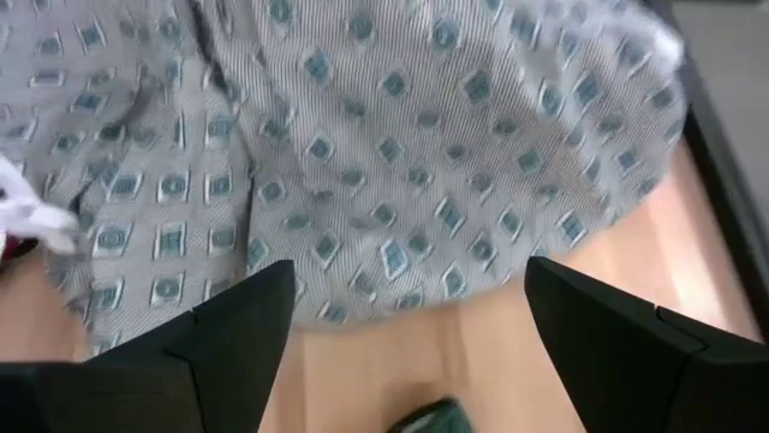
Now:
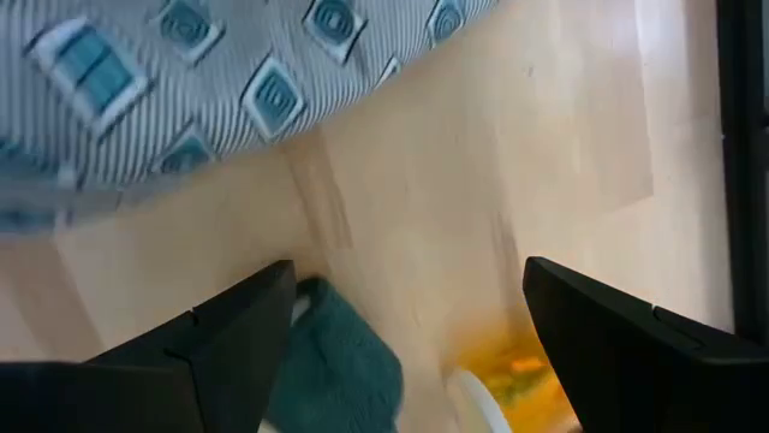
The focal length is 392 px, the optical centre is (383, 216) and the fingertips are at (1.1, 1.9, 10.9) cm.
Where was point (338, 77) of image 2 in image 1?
[481, 277]
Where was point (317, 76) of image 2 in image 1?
[472, 274]
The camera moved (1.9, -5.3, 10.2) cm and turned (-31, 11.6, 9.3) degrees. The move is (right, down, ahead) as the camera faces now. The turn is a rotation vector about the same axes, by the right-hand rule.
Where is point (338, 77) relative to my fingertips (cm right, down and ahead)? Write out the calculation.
Same point in image 1: (481, 277)
Lens distortion: small
Corrected for the turn = (481, 277) rotated by (31, -11.6, -9.3) degrees = (393, 47)
Shift in x = 393 - 338 = 55 px
Pixels from centre = 393 - 383 = 10 px
Depth = (focal length * move right - pixels from centre * move ahead) / shift = (392 * 1.9 - 10 * 10.2) / 55 = (744.8 - 102) / 55 = 642.8 / 55 = 11.7 cm
Right of the camera = (x - centre x) * depth / focal length = (338 - 383) * 11.7 / 392 = -1.3 cm
Down from the camera = (y - centre y) * depth / focal length = (77 - 216) * 11.7 / 392 = -4.1 cm
From the fingertips = (right, down, depth) - fingertips = (-1.3, -4.1, 11.7) - (1.1, 1.9, 10.9) = (-2.4, -6.0, 0.8) cm
Is that point where the fingertips would close? no
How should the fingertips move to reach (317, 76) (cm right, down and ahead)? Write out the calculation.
Same point in image 1: (472, 274)
Lens distortion: small
Corrected for the turn = (472, 274) rotated by (31, -11.6, -9.3) degrees = (384, 45)
Shift in x = 384 - 317 = 67 px
Pixels from centre = 384 - 383 = 1 px
Depth = (focal length * move right - pixels from centre * move ahead) / shift = (392 * 1.9 - 1 * 10.2) / 67 = (744.8 - 10.2) / 67 = 734.6 / 67 = 11.0 cm
Right of the camera = (x - centre x) * depth / focal length = (317 - 383) * 11.0 / 392 = -1.9 cm
Down from the camera = (y - centre y) * depth / focal length = (76 - 216) * 11.0 / 392 = -3.9 cm
From the fingertips = (right, down, depth) - fingertips = (-1.9, -3.9, 11.0) - (1.1, 1.9, 10.9) = (-3.0, -5.8, 0.1) cm
Is that point where the fingertips would close? no
